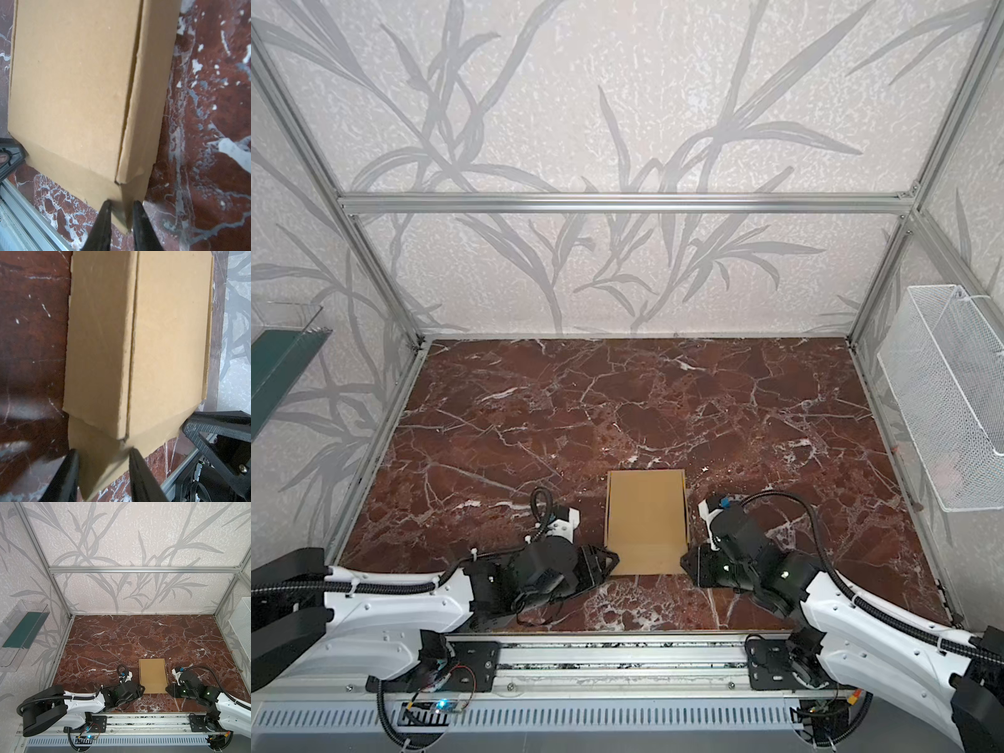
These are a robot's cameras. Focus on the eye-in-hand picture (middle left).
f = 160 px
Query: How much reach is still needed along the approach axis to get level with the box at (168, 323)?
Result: Approximately 4.6 centimeters.
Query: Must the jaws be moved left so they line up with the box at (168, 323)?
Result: No.
